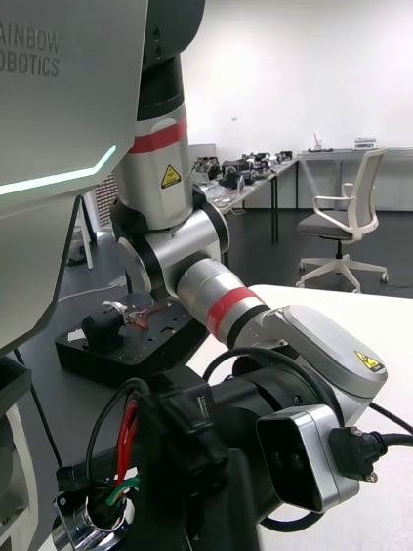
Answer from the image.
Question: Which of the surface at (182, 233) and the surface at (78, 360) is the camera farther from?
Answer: surface at (78, 360)

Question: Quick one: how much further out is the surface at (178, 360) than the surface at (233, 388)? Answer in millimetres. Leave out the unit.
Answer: 1779

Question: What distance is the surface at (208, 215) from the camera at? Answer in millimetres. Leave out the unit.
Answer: 445

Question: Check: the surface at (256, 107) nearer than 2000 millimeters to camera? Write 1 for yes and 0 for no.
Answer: 0

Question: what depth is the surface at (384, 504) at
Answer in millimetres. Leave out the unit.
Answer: 483

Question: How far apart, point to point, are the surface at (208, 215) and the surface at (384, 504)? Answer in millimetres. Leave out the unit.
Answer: 423

